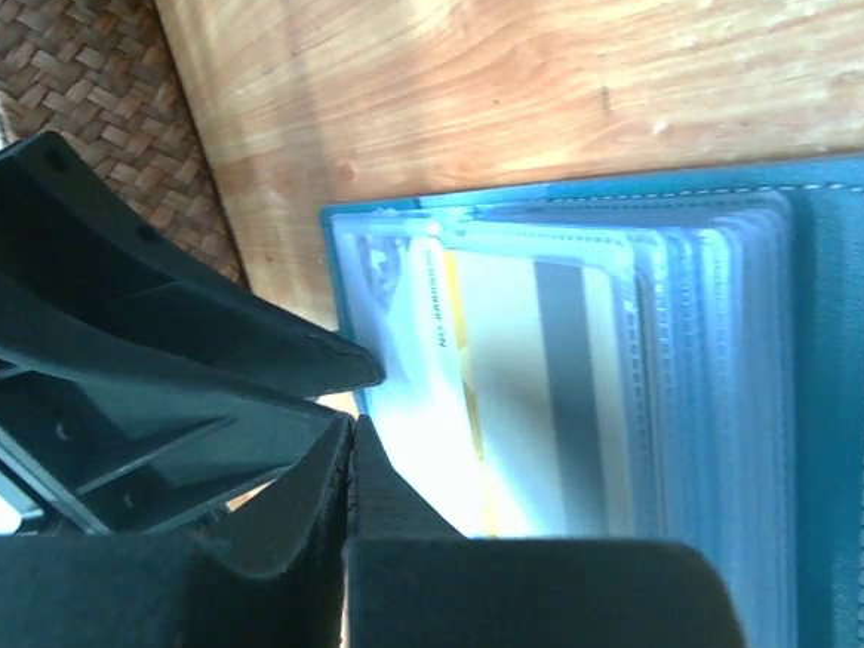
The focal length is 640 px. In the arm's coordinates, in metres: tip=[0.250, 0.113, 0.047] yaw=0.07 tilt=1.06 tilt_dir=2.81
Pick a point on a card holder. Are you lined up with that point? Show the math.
Card holder: at (852, 249)
Going straight down, the gripper lands at: (441, 395)
Offset right in the image ≈ 0.075 m
Offset up in the image ≈ 0.064 m
Image right, in the arm's axes = (cos(yaw), sin(yaw)) = (cos(0.07), sin(0.07)) = (0.998, 0.070)
Image up, in the arm's axes = (-sin(yaw), cos(yaw)) = (-0.070, 0.998)
Move = offset right × image right + offset up × image up = 0.075 × (0.998, 0.070) + 0.064 × (-0.070, 0.998) = (0.070, 0.069) m
Goal = tip + move = (0.250, 0.113) + (0.070, 0.069) = (0.320, 0.182) m
Distance to move = √(0.070² + 0.069²) = 0.098 m
Lined up (within 0.02 m)? 0.098 ≥ 0.02, so no
